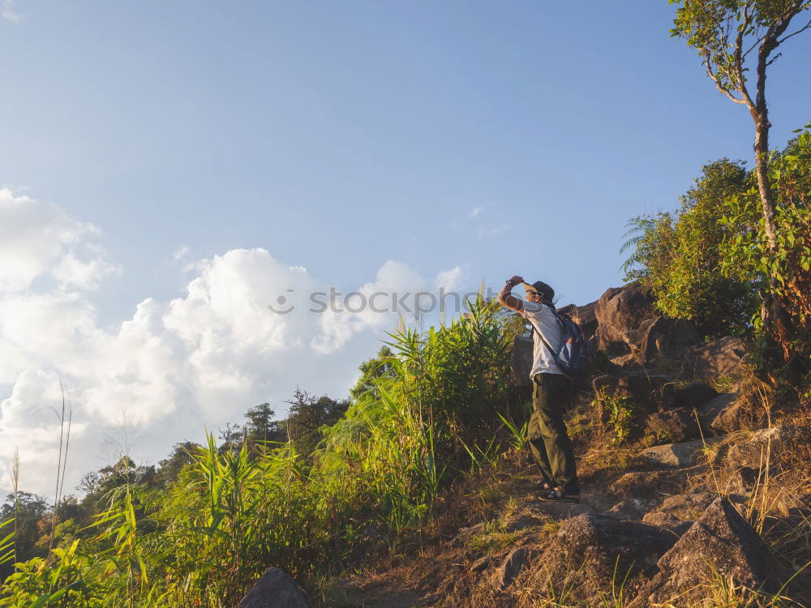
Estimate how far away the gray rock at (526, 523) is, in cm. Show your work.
Endpoints: (504, 528), (541, 519)
Real span ≈ 32.1 cm
Apparent span = sqrt((541 - 504)^2 + (528 - 519)^2) = 38 px
Focal length ≈ 520 px
Distance = focal length * real span / apparent span = 520 * 32.1 / 38 = 439.3 cm
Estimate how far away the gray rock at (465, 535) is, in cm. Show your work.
Endpoints: (450, 543), (484, 523)
Real span ≈ 34.7 cm
Apparent span = sqrt((484 - 450)^2 + (543 - 523)^2) = 39 px
Distance = focal length * real span / apparent span = 520 * 34.7 / 39 = 462.7 cm
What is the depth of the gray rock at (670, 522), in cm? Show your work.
Endpoints: (644, 515), (688, 529)
Real span ≈ 34.6 cm
Apparent span = sqrt((688 - 644)^2 + (529 - 515)^2) = 46 px
Distance = focal length * real span / apparent span = 520 * 34.6 / 46 = 391.1 cm
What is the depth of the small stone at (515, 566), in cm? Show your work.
Endpoints: (528, 548), (496, 586)
Real span ≈ 35.1 cm
Apparent span = sqrt((528 - 496)^2 + (586 - 548)^2) = 50 px
Distance = focal length * real span / apparent span = 520 * 35.1 / 50 = 365.0 cm
